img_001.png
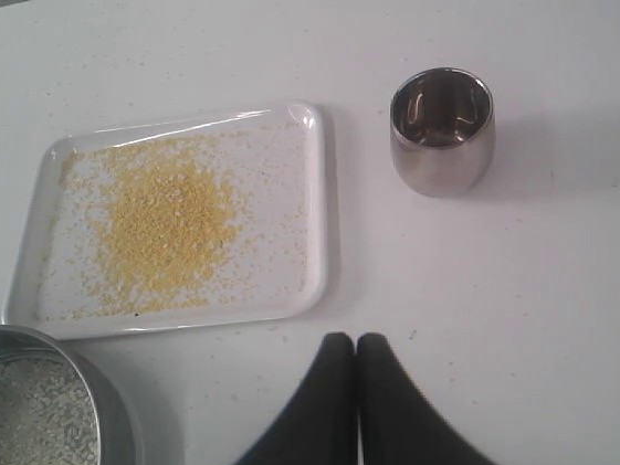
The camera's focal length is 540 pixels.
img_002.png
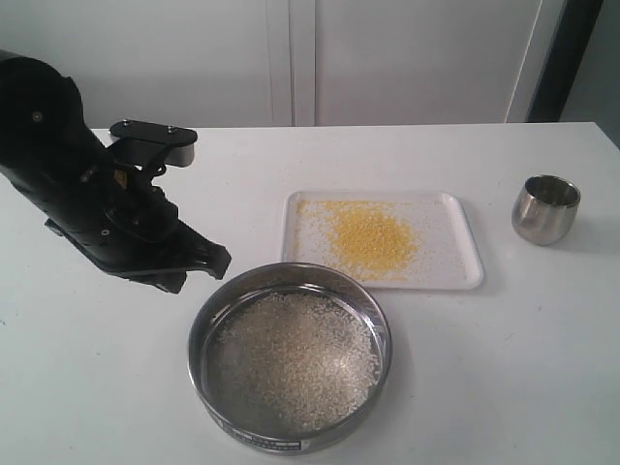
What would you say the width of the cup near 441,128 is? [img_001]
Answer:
around 7.2 cm
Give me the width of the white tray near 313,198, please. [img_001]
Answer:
around 26.7 cm
